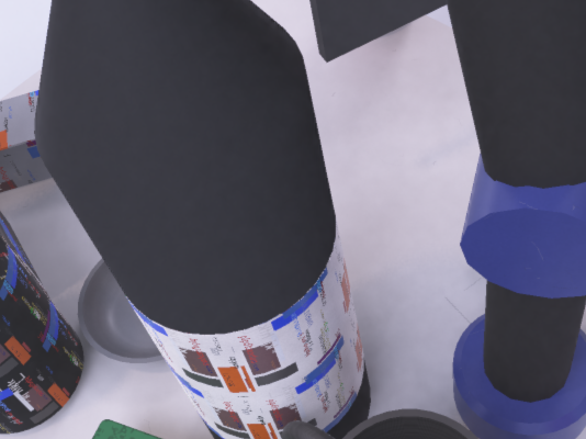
farther target (pixel (305, 313), pixel (461, 54))	pixel (305, 313)
more distant: pixel (11, 164) or pixel (286, 400)	pixel (11, 164)
direct distance pixel (237, 381)–pixel (305, 313)	0.04 meters
pixel (286, 400) / pixel (461, 54) distance	0.17 meters
